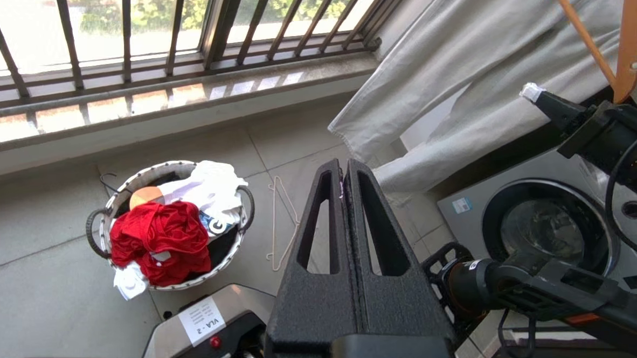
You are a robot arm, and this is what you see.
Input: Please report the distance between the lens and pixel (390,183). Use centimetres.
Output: 111.4
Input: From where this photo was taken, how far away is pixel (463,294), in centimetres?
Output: 61.6
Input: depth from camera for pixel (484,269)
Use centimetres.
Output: 59.1
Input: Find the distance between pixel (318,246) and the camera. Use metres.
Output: 1.512
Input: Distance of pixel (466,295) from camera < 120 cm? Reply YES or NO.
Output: YES.
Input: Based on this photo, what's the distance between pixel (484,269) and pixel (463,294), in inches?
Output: 2.4
